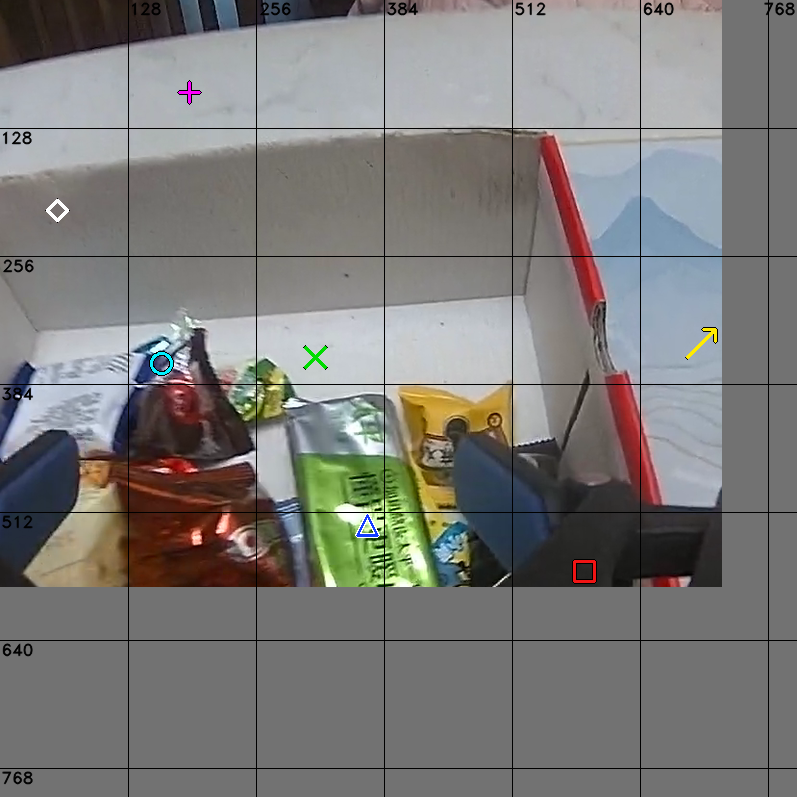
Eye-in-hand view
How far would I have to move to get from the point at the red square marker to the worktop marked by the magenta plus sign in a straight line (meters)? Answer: 0.505 metres or so.
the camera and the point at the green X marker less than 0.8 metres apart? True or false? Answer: True
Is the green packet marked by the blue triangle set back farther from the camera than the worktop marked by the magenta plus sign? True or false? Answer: False
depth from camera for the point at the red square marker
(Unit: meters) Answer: Roughly 0.073 metres from the viewpoint.
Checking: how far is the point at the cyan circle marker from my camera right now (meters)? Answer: Maybe 0.335 metres.
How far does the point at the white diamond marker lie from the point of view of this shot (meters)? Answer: Approximately 0.314 metres.
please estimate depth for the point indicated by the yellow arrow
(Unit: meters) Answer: 0.351 metres or so.
